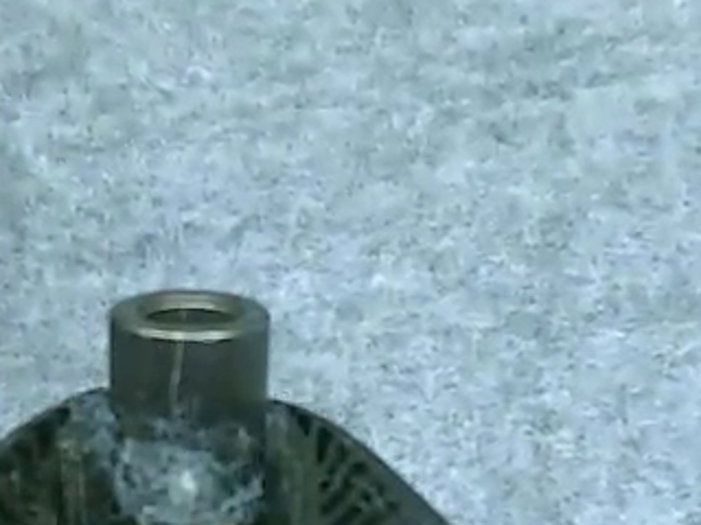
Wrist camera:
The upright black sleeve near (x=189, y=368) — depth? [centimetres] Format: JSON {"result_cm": 10.3}
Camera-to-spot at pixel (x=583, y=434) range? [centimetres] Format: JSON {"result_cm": 18.0}
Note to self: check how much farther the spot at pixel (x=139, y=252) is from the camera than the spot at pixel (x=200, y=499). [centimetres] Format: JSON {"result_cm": 6.9}
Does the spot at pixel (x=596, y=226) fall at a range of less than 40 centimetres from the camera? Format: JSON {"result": true}
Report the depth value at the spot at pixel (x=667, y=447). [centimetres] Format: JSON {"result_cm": 18.1}
